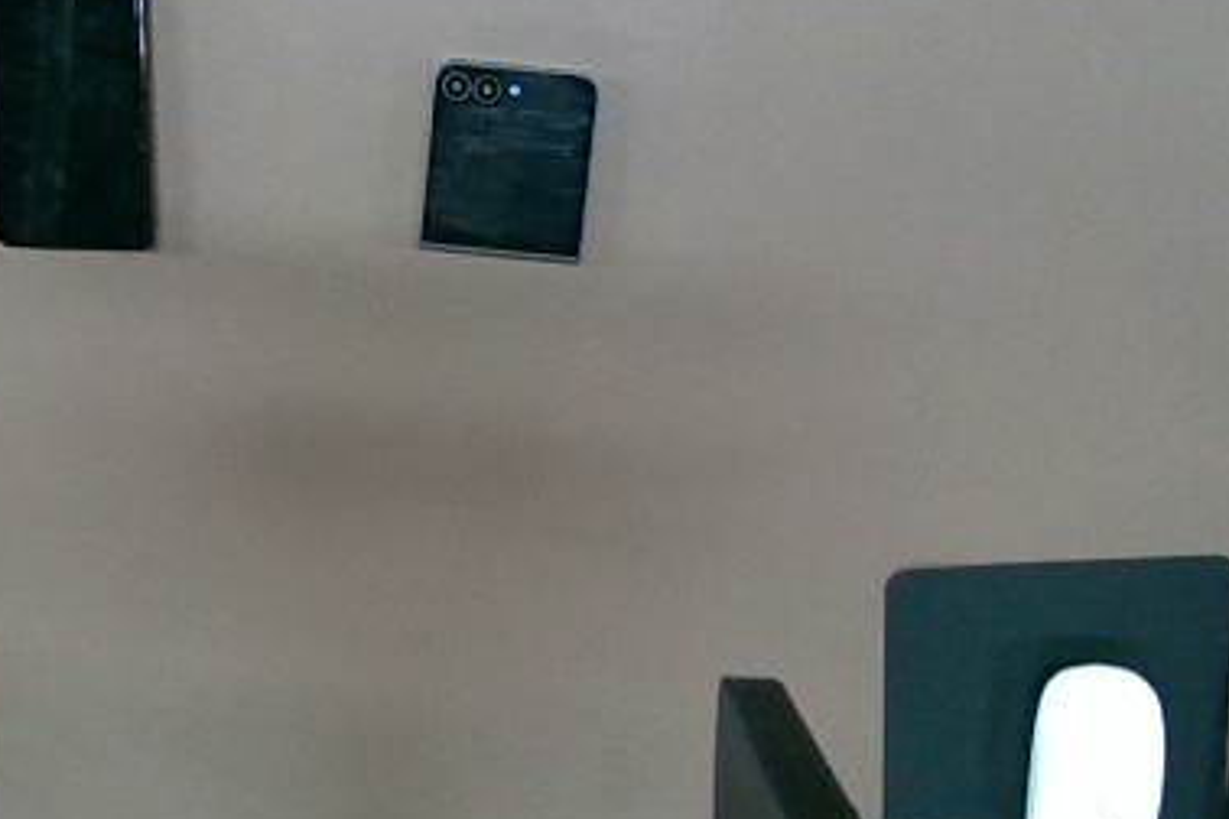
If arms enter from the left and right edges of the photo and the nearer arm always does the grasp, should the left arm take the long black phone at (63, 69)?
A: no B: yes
B
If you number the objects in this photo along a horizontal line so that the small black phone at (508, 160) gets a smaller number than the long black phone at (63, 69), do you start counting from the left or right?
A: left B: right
B
